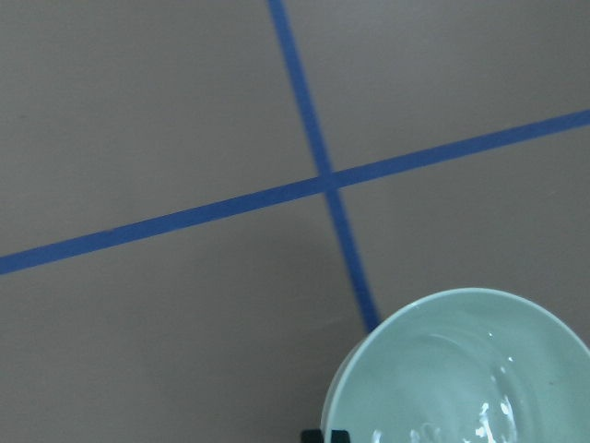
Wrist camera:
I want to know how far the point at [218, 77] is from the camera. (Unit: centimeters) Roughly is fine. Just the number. 27
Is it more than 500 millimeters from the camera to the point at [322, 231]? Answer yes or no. No.
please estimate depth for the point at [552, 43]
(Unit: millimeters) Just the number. 287
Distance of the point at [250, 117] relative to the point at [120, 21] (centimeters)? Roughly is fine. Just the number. 10
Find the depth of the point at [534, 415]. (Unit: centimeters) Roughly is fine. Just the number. 21
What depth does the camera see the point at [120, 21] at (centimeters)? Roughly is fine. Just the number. 27
